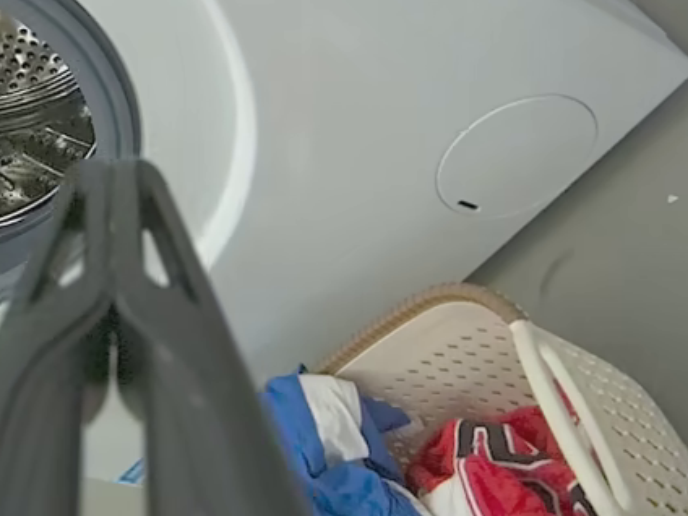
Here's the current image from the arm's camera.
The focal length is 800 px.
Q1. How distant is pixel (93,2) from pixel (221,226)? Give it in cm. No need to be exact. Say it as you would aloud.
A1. Twenty-one centimetres

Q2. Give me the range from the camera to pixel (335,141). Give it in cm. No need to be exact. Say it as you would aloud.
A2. Fifty-six centimetres

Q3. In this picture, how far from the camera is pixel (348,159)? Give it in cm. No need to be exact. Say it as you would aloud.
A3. Fifty-eight centimetres

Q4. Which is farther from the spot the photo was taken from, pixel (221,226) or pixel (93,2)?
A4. Pixel (221,226)

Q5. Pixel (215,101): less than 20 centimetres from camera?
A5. Nope

